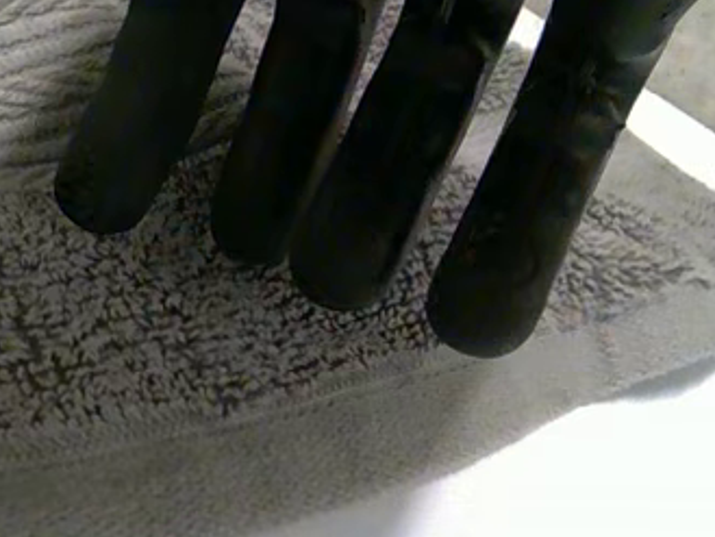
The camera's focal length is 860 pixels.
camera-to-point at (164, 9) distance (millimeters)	132
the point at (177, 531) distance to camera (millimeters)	100
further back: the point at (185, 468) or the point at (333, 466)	point at (333, 466)
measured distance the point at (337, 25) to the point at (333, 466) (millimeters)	67
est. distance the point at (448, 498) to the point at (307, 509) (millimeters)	29
